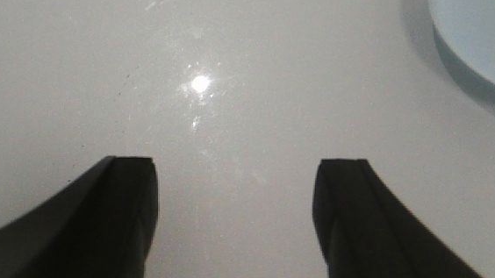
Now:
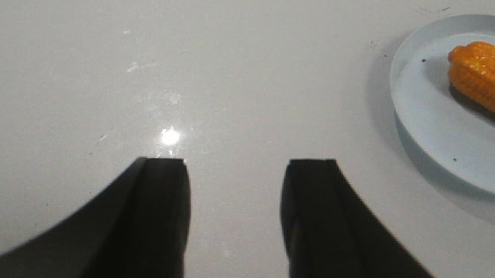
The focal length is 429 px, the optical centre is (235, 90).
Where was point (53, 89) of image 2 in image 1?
[73, 34]
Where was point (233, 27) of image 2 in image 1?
out of view
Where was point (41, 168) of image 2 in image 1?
[72, 113]
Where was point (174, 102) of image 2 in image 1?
[197, 36]
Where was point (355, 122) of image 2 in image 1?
[390, 42]
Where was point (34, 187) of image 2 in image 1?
[68, 131]
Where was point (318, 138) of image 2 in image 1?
[351, 62]
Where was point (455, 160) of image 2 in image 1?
out of view
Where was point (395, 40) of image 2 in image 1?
out of view
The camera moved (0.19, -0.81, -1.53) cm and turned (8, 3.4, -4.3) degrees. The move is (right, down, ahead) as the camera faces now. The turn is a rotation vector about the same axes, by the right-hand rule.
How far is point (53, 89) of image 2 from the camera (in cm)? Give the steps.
Match in image 1: (73, 34)
Lens distortion: small
Without the rotation = (73, 34) rotated by (-8, -3.4, 4.3) degrees = (48, 80)
Parallax in y = 80 - 89 = -9 px, too small to triangulate
Estimated depth ≈ 41.9 cm
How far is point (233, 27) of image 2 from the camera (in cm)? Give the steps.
Match in image 1: out of view, so can't triangulate
Estimated depth ≈ 45.2 cm
